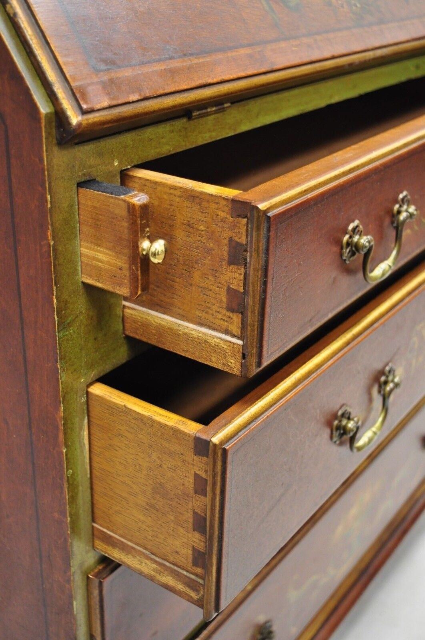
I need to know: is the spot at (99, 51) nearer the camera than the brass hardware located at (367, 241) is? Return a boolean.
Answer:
True
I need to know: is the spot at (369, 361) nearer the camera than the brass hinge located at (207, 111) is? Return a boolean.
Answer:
False
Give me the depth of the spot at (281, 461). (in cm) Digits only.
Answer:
98.8
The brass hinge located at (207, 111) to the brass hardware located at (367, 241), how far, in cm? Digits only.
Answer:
17.9
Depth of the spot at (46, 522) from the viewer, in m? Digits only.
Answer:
1.002
